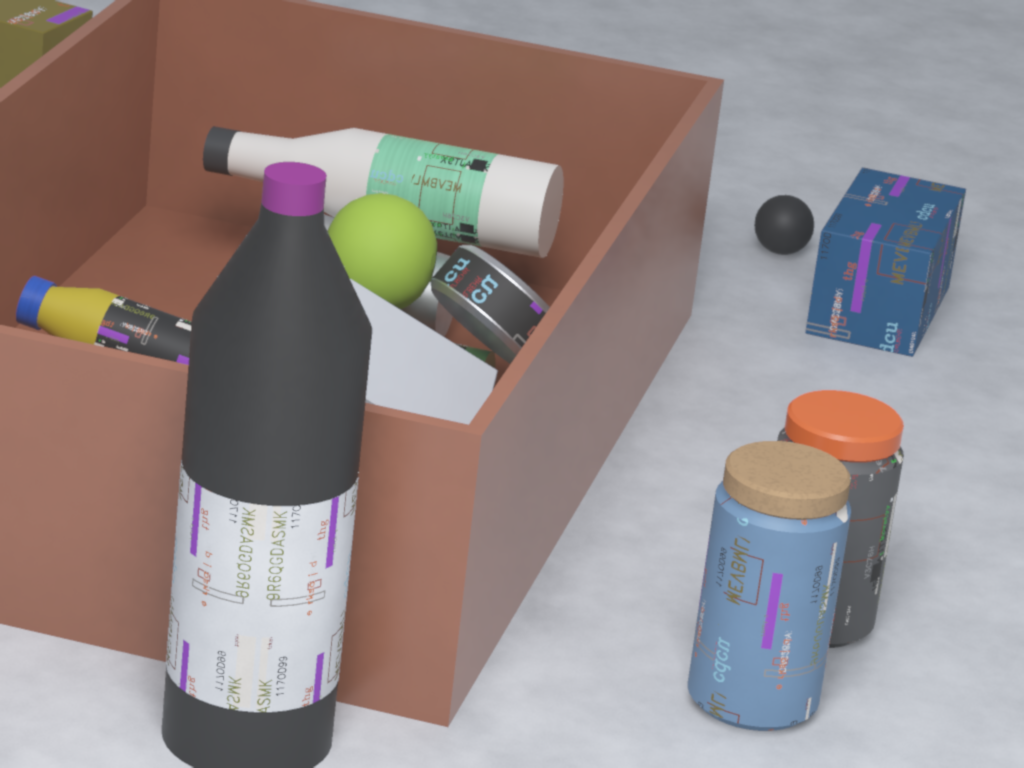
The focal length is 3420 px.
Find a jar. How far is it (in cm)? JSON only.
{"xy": [770, 585], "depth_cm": 177.5}
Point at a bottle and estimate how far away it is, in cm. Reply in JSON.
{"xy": [417, 175], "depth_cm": 217.6}
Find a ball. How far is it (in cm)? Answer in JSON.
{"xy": [784, 224], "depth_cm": 241.1}
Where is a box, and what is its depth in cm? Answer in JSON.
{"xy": [885, 261], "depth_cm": 227.5}
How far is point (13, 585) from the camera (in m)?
1.82
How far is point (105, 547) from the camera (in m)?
1.80
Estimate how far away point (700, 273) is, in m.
2.39
